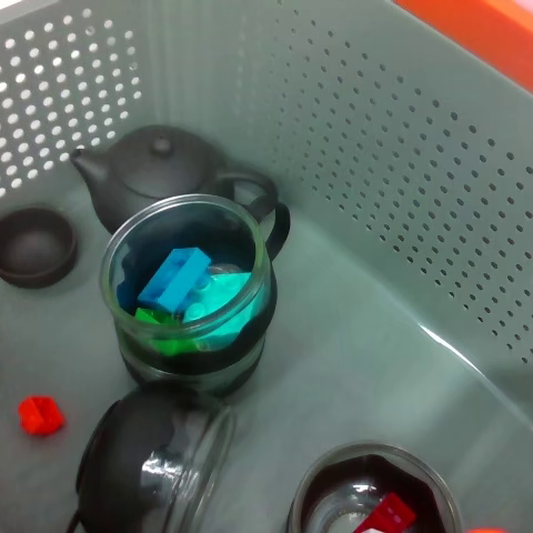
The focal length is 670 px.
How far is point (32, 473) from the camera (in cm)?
32.8
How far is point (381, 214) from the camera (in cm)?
37.4
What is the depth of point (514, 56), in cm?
26.6
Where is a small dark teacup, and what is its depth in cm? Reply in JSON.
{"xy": [29, 248], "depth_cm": 38.0}
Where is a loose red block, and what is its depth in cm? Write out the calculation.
Location: (40, 415)
Edges: (41, 395), (41, 435)
Size in the image = 435 - 395 = 40 px
Real size ≈ 2.0 cm
Depth = focal length * real size / size in the image = 670 * 2.0 / 40 = 33.5 cm
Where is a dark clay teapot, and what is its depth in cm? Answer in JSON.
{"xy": [164, 178], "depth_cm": 37.1}
